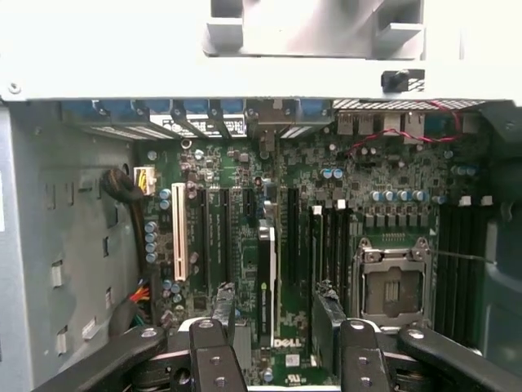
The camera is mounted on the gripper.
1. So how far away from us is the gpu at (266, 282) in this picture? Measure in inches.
9.0 inches
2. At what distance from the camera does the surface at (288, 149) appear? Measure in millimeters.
290 millimeters
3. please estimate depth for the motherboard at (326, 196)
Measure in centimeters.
29.3 centimeters
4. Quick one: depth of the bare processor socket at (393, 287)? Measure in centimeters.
30.3 centimeters
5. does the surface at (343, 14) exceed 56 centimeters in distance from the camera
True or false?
false
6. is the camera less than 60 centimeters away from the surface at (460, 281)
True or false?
true
